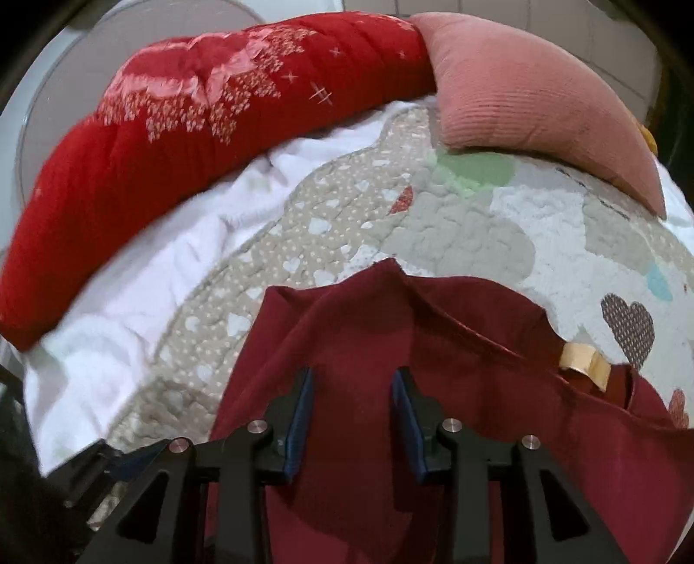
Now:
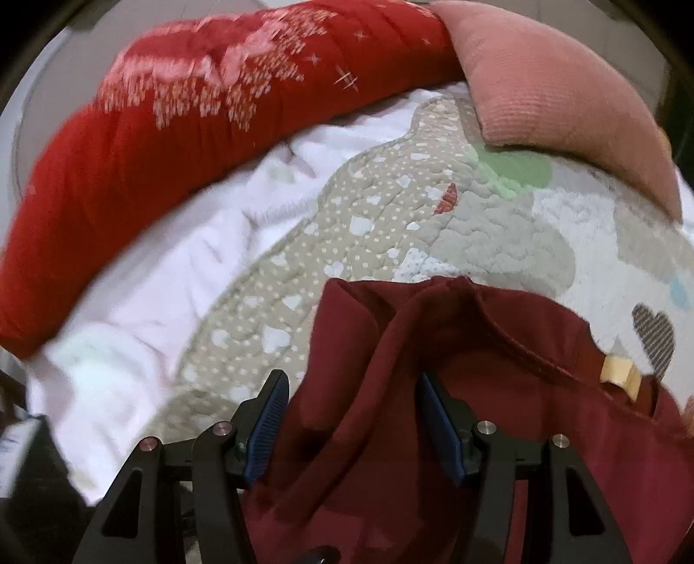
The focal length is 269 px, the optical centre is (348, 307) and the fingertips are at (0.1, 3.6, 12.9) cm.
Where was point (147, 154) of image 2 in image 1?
[140, 165]
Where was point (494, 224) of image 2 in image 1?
[448, 221]
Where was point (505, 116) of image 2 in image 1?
[463, 119]
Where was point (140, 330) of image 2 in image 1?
[128, 320]
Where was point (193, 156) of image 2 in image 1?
[180, 167]
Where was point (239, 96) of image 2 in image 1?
[221, 114]
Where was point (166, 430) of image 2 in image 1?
[144, 406]
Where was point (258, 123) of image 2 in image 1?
[238, 137]
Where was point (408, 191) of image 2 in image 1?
[366, 194]
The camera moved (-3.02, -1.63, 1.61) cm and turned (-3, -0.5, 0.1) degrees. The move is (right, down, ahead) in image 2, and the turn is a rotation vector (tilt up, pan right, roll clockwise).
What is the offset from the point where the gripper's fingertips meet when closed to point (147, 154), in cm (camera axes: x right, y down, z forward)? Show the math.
Same point in image 1: (140, 165)
Lens distortion: too large to triangulate
Estimated depth ≈ 15.3 cm
Right of the camera ≈ -17.4 cm
Down from the camera ≈ -13.2 cm
From the fingertips = (right, down, depth) − fingertips = (-17.4, -13.2, 15.3) − (0.1, 3.6, 12.9) = (-17.5, -16.8, 2.4) cm
Between the fingers? no
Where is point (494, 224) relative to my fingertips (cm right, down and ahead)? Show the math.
Same point in image 1: (448, 221)
Lens distortion: too large to triangulate
Estimated depth ≈ 17.5 cm
Right of the camera ≈ 11.1 cm
Down from the camera ≈ -6.3 cm
From the fingertips = (right, down, depth) − fingertips = (11.1, -6.3, 17.5) − (0.1, 3.6, 12.9) = (11.0, -9.9, 4.6) cm
Between the fingers? no
